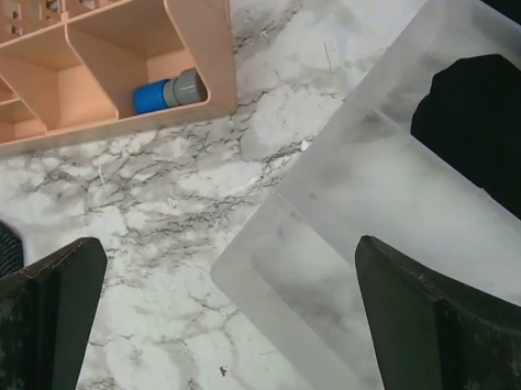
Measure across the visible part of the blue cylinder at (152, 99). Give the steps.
True span ≈ 2.1 cm
Endpoints: (149, 84), (154, 110)
Span in the image = √((154 − 149)² + (110 − 84)²) = 26 px
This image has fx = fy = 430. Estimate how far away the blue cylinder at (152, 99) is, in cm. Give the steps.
Distance = focal length × true span ÷ span in the image = 430 × 2.1 ÷ 26 = 34.7 cm
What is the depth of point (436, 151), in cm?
27.0
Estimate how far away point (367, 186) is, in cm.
29.2
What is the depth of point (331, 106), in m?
0.302
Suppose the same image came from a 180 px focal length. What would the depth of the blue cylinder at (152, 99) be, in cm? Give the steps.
Distance = focal length × true span ÷ span in the image = 180 × 2.1 ÷ 26 = 14.5 cm
